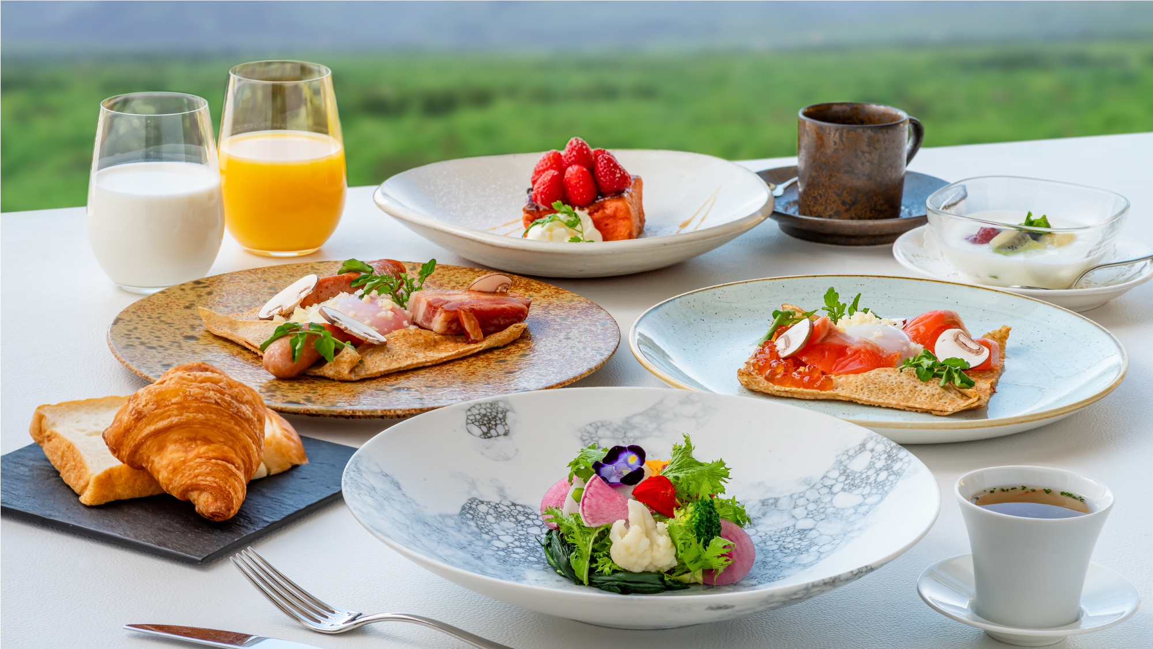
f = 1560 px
In camera coordinates, the marbled white bowl seen at (532, 439) has a depth of 70 centimetres.
In camera coordinates, the white saucer seen at (1089, 616) has a depth of 61 centimetres.
In camera coordinates, the clear drinking glass seen at (154, 190) has a depth of 95 centimetres.
In camera coordinates, the glass bowl of yogurt seen at (1024, 229) has a depth of 91 centimetres.
In camera coordinates, the speckled brown plate seen at (385, 396) has a depth of 79 centimetres.
In camera coordinates, the surface at (874, 382) has a depth of 78 centimetres.
Seen from the camera, the surface at (656, 425) lies at a depth of 70 centimetres.
The distance between the lens and the surface at (724, 308) is 91 centimetres.
